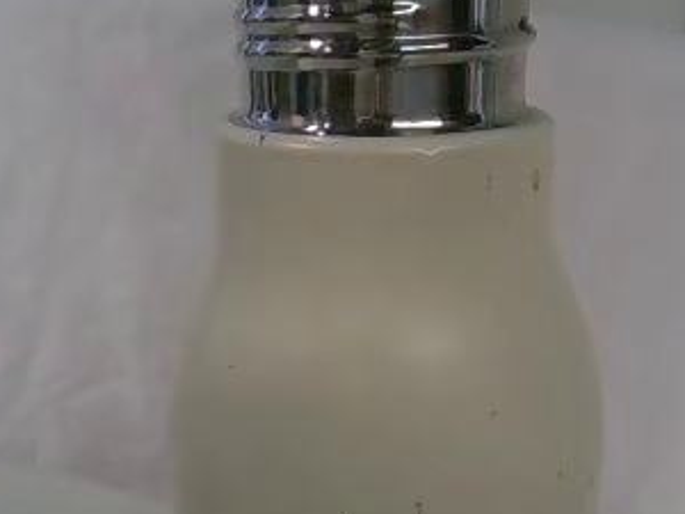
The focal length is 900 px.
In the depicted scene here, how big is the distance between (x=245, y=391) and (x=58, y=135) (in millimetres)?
521

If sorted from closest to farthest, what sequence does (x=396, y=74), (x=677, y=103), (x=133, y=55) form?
(x=396, y=74) < (x=677, y=103) < (x=133, y=55)

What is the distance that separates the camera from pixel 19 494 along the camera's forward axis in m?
0.527

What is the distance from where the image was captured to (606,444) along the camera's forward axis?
0.508 meters

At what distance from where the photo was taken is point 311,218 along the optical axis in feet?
0.367

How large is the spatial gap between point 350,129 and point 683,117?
413 millimetres

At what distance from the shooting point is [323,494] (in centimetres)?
11.4

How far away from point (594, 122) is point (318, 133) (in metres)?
0.411

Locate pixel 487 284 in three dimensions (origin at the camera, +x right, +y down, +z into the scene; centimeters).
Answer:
(1.8, 0.4, 11.4)

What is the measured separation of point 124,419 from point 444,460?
52.6 cm

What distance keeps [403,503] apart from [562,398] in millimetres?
27

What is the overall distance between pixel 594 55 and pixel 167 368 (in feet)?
1.070

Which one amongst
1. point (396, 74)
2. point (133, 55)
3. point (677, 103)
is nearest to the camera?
point (396, 74)

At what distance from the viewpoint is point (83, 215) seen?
0.598 meters

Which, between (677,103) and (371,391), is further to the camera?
(677,103)

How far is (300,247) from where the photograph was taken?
11.3 cm

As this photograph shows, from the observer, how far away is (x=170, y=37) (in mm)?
567

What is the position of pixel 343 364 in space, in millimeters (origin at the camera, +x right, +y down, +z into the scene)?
(0, 13, 111)

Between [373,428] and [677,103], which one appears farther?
[677,103]

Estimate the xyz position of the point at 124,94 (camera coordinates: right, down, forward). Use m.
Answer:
(-0.138, -0.102, 0.580)

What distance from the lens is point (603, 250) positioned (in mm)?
497

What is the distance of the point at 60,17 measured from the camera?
0.589m
